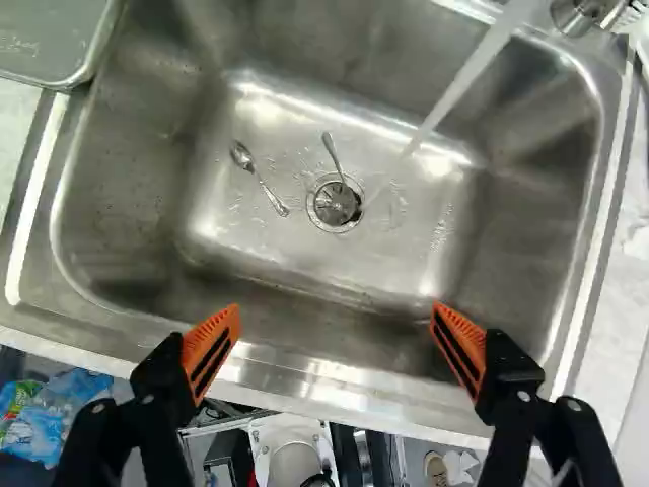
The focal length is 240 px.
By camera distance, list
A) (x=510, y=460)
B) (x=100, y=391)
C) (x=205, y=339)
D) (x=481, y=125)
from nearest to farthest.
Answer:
(x=510, y=460) → (x=205, y=339) → (x=481, y=125) → (x=100, y=391)

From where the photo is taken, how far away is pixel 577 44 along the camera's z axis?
246 mm

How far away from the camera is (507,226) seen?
13.38 inches

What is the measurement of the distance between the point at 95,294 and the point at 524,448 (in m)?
0.321

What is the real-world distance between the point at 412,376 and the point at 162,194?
1.301 ft

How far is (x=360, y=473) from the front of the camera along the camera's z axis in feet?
1.948

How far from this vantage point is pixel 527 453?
81mm

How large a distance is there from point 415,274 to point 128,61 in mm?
472

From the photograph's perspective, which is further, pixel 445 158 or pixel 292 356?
pixel 445 158

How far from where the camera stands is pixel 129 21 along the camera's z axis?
0.687 feet

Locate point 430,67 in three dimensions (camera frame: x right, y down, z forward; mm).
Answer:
(126, -241, 305)

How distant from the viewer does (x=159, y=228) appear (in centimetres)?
34.8

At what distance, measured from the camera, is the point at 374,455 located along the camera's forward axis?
597mm

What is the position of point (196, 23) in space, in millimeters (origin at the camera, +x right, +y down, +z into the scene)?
(-163, -274, 275)

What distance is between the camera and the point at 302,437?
0.572 m

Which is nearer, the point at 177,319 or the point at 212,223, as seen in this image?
the point at 177,319

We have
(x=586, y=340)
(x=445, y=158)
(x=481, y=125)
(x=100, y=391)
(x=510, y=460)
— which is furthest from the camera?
(x=100, y=391)

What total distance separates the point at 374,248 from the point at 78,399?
1.289 meters

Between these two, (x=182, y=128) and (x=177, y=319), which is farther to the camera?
(x=182, y=128)

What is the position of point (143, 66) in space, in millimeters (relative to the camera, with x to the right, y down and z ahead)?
(-196, -194, 239)

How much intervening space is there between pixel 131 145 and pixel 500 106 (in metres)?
0.460

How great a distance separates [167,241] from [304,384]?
0.298 metres

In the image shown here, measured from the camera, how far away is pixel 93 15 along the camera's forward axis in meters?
0.197
